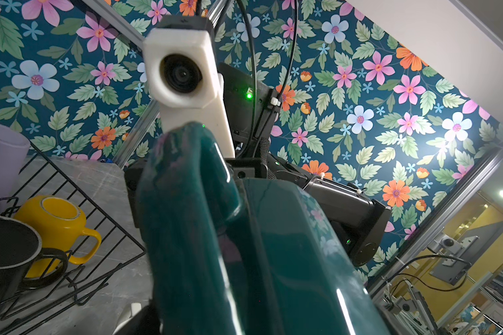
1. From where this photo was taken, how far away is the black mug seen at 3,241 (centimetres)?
Approximately 26.1 centimeters.
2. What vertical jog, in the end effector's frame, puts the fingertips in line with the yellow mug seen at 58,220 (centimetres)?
In the end effector's frame, the vertical correction needed to align with the yellow mug seen at 58,220 is 9.6 centimeters down.
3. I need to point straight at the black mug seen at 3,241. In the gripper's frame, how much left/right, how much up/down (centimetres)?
To line the gripper up with the black mug seen at 3,241 in its own frame, it should move 30.5 centimeters left and 7.9 centimeters down.
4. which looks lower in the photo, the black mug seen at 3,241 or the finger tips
In the photo, the finger tips appear lower than the black mug seen at 3,241.
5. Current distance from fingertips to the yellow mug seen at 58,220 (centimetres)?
About 38.4 centimeters from the yellow mug seen at 58,220.
